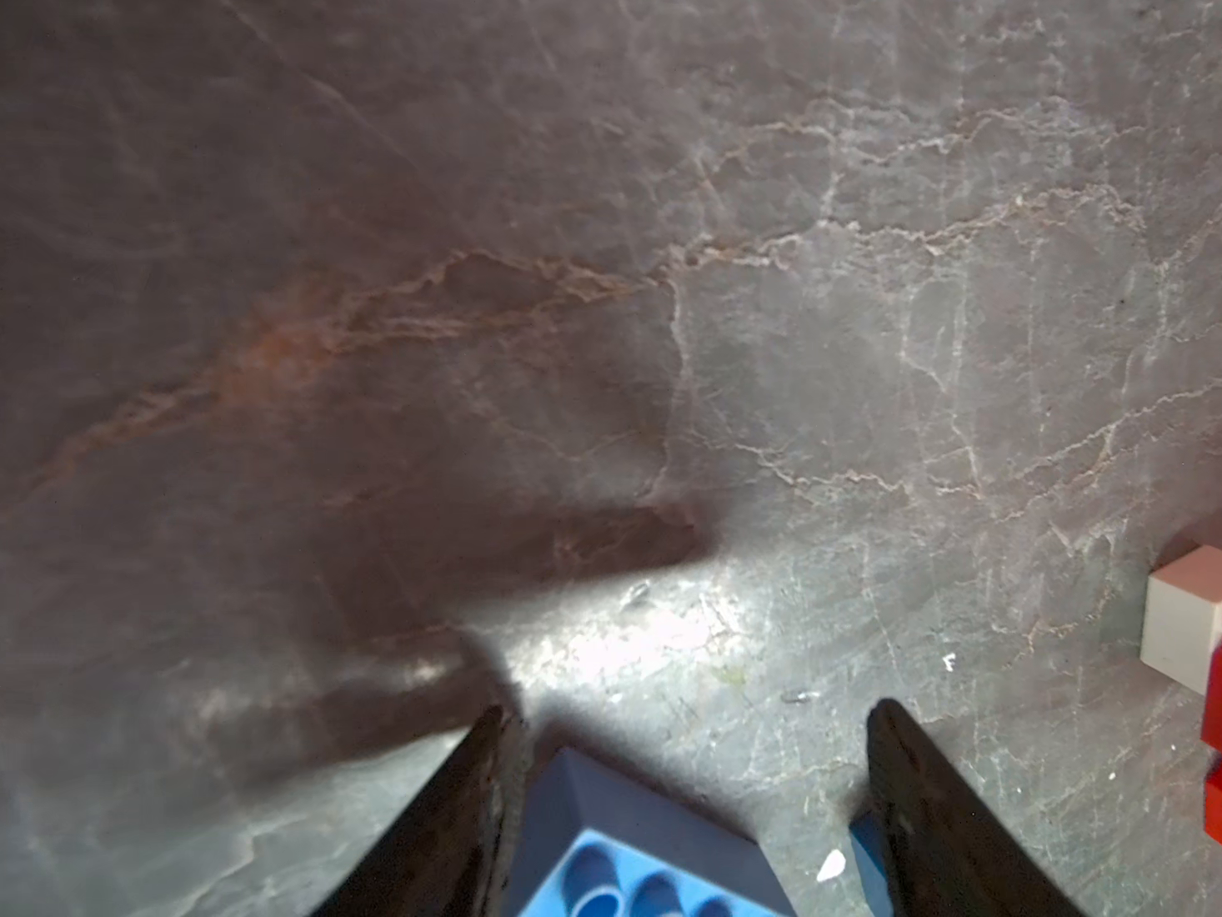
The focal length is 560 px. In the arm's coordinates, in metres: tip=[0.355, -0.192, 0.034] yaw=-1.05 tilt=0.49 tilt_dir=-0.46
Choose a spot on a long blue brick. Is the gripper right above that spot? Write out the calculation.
Long blue brick: pixel (636, 852)
Going straight down, the gripper lands at: (651, 659)
Offset right in the image ≈ -0.009 m
Offset up in the image ≈ -0.022 m
Image right, in the arm's axes = (cos(yaw), sin(yaw)) = (cos(-1.05), sin(-1.05)) = (0.498, -0.867)
Image up, in the arm's axes = (-sin(yaw), cos(yaw)) = (0.867, 0.498)
Move = offset right × image right + offset up × image up = -0.009 × (0.498, -0.867) + (-0.022) × (0.867, 0.498) = (-0.024, -0.003) m
New position = tip + move = (0.355, -0.192) + (-0.024, -0.003) = (0.331, -0.195) m
Distance to move = √((-0.024)² + (-0.003)²) = 0.024 m
Lined up (within 0.02 m)? 0.024 ≥ 0.02, so no
